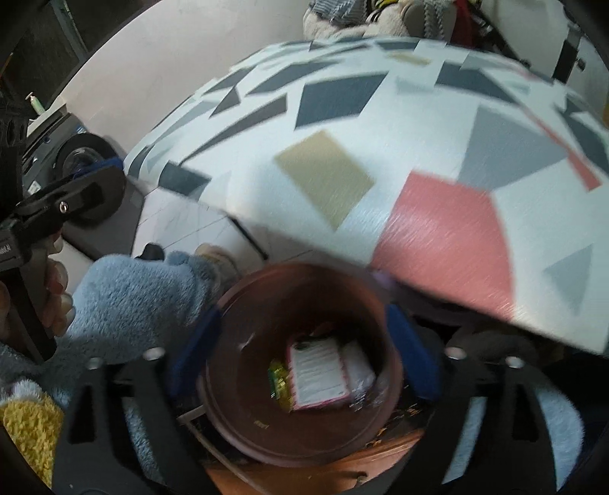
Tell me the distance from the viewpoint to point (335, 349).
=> approx. 15.0 inches
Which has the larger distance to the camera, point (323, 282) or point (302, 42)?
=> point (302, 42)
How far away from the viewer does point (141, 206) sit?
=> approx. 47.4 inches
